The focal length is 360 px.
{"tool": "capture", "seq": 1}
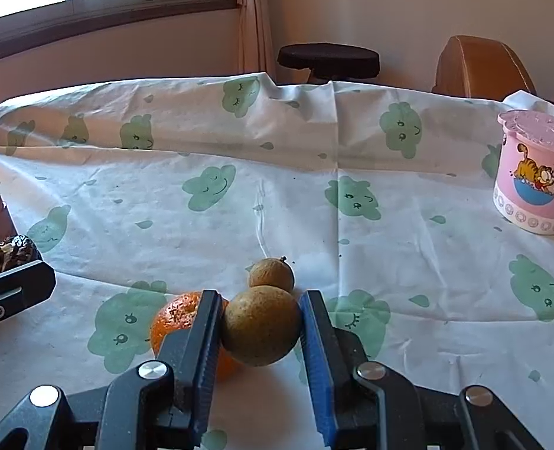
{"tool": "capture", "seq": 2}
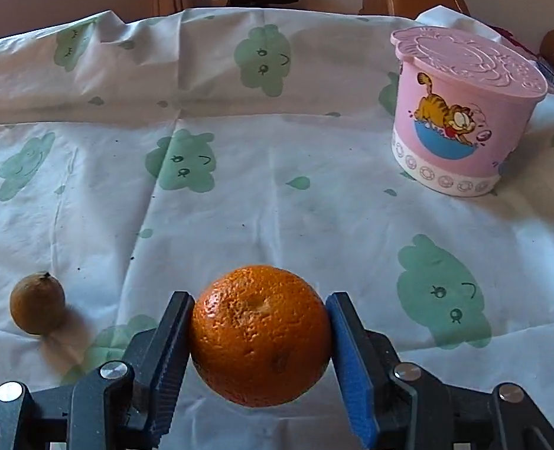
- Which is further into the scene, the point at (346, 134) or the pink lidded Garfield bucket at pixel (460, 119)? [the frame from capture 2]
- the point at (346, 134)
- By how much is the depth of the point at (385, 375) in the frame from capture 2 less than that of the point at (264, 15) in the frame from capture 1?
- 198.7cm
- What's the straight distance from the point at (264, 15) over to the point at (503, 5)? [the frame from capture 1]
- 156.8cm
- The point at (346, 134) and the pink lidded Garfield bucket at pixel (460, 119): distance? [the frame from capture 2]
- 9.1cm
